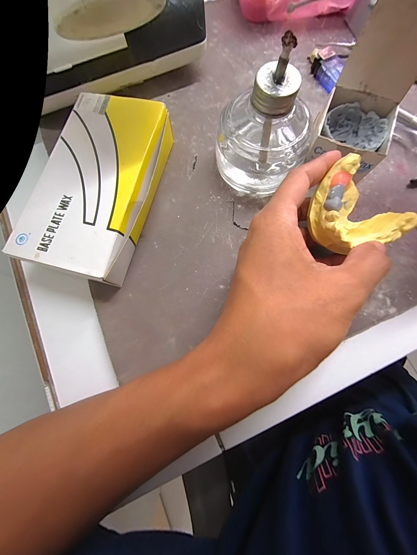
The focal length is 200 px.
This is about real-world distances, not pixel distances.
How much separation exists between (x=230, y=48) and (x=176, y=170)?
16.5cm

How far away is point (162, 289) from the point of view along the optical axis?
16.7 centimetres

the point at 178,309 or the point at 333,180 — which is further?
the point at 178,309

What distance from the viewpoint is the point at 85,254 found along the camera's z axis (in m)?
0.14

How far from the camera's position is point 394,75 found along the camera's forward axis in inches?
5.97

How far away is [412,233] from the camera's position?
175mm

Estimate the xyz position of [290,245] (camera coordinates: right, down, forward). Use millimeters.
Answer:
(42, -16, 102)

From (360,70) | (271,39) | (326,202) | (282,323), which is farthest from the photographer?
(271,39)

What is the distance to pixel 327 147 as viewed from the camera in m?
0.16

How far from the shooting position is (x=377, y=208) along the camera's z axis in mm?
181

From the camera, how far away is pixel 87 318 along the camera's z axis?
0.17 m

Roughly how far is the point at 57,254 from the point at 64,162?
7.8 cm

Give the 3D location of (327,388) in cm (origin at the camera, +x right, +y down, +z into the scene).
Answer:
(9.3, 8.7, 15.5)

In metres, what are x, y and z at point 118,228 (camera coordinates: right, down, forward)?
(-0.065, -0.035, 0.145)

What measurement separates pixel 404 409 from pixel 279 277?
1.328ft

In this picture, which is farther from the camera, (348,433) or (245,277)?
(348,433)

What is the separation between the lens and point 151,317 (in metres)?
0.16

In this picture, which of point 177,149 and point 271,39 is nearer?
point 177,149

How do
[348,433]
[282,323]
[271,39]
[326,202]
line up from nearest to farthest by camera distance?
[282,323] < [326,202] < [348,433] < [271,39]

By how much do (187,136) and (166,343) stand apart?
0.644 ft

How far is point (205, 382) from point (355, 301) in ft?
0.24

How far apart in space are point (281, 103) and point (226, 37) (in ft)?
0.63

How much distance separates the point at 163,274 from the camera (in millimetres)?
170
